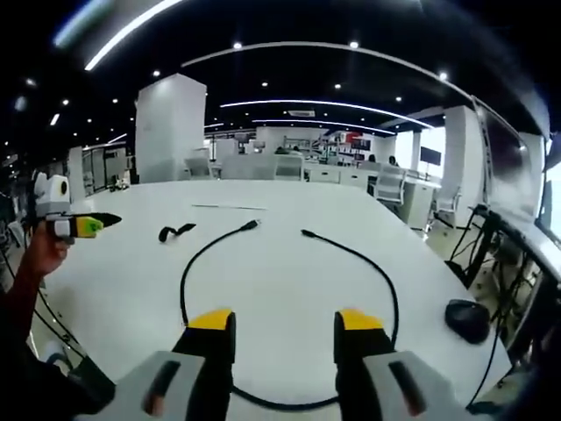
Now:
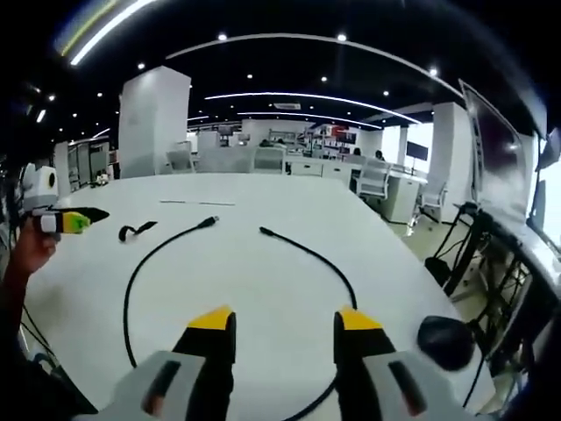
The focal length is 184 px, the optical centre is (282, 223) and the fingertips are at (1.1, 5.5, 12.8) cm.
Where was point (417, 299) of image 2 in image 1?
[441, 287]
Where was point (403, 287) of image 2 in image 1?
[429, 278]
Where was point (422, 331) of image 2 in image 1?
[449, 309]
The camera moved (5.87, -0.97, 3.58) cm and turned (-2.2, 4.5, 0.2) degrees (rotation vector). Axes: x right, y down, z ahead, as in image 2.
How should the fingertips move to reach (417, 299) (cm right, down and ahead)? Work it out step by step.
Match in image 1: (441, 287)
Lens distortion: too large to triangulate
Depth: about 20.6 cm
Right of the camera: about 20.5 cm
Down from the camera: about 11.6 cm
Offset = (right, down, depth) - fingertips = (20.5, 11.6, 20.6) - (1.1, 5.5, 12.8) = (19.4, 6.1, 7.8) cm
Is that point where the fingertips would close? no
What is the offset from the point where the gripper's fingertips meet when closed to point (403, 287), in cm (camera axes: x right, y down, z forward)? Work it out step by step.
Match in image 1: (429, 278)
Lens distortion: too large to triangulate
Depth: about 23.4 cm
Right of the camera: about 19.2 cm
Down from the camera: about 10.2 cm
Offset = (right, down, depth) - fingertips = (19.2, 10.2, 23.4) - (1.1, 5.5, 12.8) = (18.1, 4.7, 10.6) cm
Is that point where the fingertips would close? no
